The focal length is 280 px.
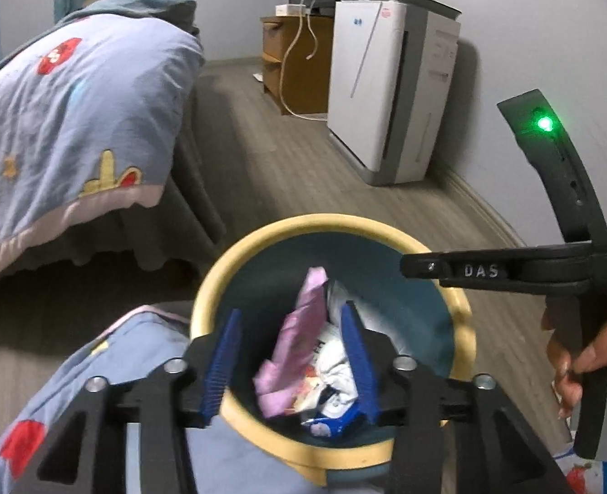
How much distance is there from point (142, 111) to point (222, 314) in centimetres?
20.9

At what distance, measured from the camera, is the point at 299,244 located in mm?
320

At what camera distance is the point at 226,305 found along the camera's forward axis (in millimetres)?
260

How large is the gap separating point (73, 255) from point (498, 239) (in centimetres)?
102.3

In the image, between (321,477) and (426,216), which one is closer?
(321,477)

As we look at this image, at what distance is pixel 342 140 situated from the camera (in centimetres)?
94.7

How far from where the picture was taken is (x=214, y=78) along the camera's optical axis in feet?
5.983

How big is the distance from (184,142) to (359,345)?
1.304 ft

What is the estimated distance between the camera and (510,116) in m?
0.099

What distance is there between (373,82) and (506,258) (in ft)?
2.419

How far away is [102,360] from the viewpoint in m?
0.200

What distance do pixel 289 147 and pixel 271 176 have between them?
21.7 cm

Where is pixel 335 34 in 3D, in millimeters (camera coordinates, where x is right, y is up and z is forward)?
(120, 727, 754)

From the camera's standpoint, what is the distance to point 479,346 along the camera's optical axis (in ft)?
1.574

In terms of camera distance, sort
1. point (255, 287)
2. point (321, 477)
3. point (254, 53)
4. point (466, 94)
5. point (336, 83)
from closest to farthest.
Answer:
1. point (321, 477)
2. point (255, 287)
3. point (466, 94)
4. point (336, 83)
5. point (254, 53)

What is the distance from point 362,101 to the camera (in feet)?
2.451

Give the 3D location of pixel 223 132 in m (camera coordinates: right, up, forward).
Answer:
(-0.336, 0.483, 1.075)

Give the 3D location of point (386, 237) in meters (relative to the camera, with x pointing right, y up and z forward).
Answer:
(0.094, 0.011, 0.307)

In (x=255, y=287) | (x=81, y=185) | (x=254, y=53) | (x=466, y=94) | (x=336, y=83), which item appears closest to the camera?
(x=81, y=185)

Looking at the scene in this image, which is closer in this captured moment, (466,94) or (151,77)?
(151,77)

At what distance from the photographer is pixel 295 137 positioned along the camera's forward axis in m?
1.067

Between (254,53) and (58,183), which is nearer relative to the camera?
(58,183)

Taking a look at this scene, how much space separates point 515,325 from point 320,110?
1.210 m
